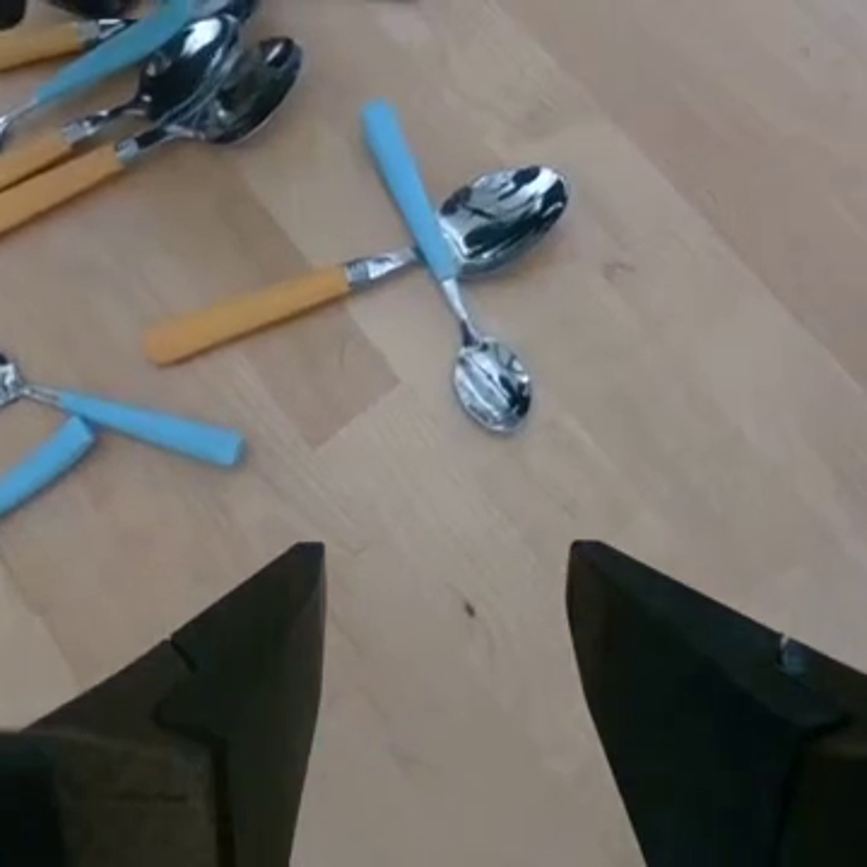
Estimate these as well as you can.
Question: In the displayed image, does the blue handle at (379, 119) lie down or up relative to the light-blue handle at (54, 458)?
Answer: Up.

Question: Imagine someone sliding the light-blue handle at (54, 458) over to the blue handle at (379, 119). Right or left, in the image?
Answer: Right.

Question: Would the gripper's fingertips pass the blue handle at (379, 119) on a forward move of 70 centimetres?
Answer: Yes.

